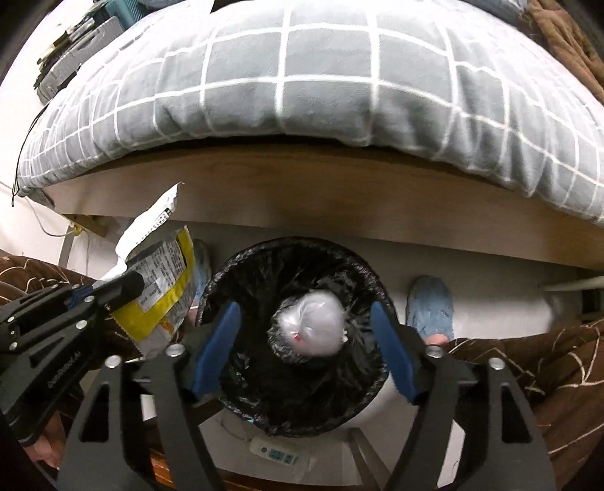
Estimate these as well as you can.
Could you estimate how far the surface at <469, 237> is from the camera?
approximately 25.7 centimeters
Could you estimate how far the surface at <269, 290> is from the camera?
approximately 43.6 centimeters
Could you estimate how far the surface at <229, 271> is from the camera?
approximately 32.3 centimeters
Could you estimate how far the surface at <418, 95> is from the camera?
approximately 9.3 centimeters
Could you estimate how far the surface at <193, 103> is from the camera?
approximately 11.1 centimeters
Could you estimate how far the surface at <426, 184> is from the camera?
approximately 18.0 centimeters
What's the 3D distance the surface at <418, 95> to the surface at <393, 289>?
approximately 49.6 centimeters
